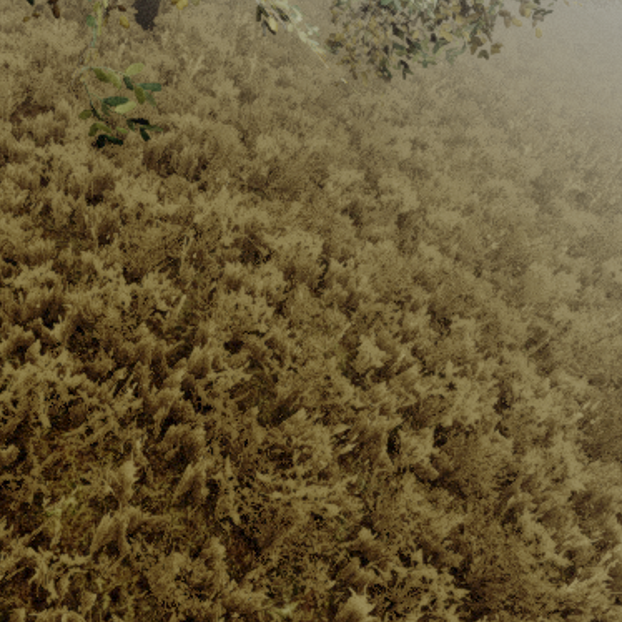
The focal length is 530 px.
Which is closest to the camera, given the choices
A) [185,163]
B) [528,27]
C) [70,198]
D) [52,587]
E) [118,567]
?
[52,587]

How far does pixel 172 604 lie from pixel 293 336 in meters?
2.54

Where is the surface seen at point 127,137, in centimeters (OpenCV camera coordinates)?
(-214, -202, 578)

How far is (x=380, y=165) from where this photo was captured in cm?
786

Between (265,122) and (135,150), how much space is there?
1947 mm

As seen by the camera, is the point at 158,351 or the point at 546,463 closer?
the point at 158,351

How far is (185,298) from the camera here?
464cm

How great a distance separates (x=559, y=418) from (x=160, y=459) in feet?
13.1

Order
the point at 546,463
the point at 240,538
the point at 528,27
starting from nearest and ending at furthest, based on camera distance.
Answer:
1. the point at 240,538
2. the point at 546,463
3. the point at 528,27

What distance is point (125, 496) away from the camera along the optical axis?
3.58 meters

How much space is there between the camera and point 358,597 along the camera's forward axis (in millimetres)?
3769

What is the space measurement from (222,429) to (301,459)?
31.8 inches

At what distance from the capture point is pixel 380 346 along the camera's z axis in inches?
226

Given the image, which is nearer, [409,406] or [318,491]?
[318,491]

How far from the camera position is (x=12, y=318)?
159 inches

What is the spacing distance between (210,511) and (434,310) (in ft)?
11.9

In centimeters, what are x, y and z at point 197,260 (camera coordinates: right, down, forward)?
(-122, -56, 550)

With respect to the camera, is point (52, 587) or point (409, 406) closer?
point (52, 587)

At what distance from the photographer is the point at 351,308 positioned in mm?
6074

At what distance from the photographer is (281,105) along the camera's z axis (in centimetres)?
827

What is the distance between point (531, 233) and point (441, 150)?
2.20m

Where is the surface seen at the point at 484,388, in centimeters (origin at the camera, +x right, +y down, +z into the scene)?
(169, 72, 565)

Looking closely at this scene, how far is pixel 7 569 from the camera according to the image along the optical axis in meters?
2.98
